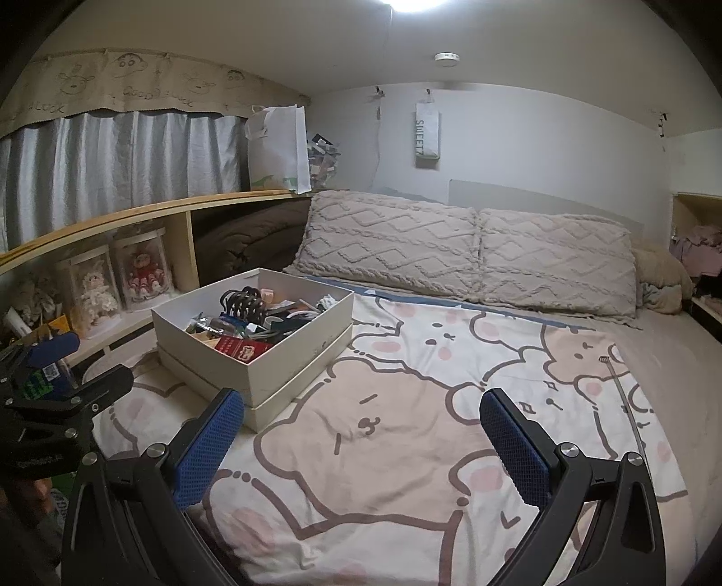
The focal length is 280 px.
Comparing the spot at x=479, y=493 and the spot at x=415, y=180, the more distant object is the spot at x=415, y=180.
Of the spot at x=368, y=214 and the spot at x=375, y=396, nearest the camera position is the spot at x=375, y=396.
Of the spot at x=480, y=275 and the spot at x=400, y=370, the one nearer the lens is the spot at x=400, y=370.
